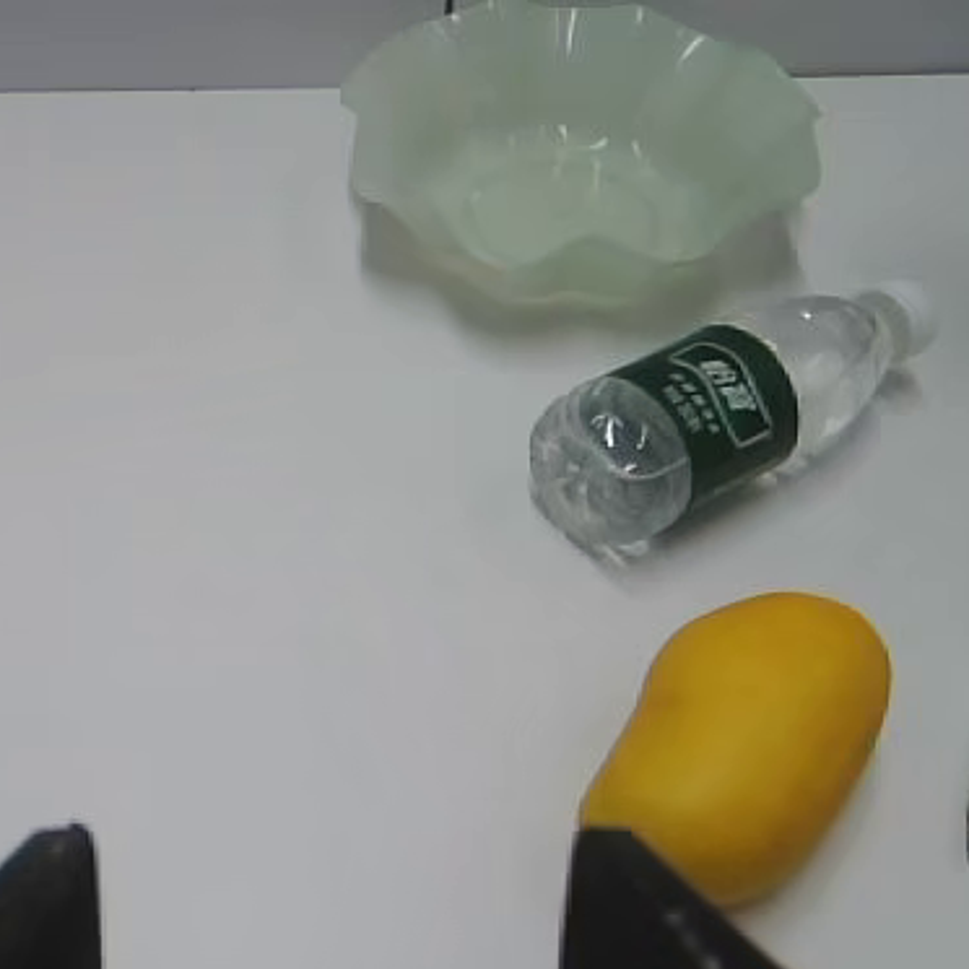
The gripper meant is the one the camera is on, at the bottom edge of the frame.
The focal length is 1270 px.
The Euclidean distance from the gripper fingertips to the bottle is 36 centimeters.
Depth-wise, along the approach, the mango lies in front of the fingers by 20 centimeters.
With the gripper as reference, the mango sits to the right.
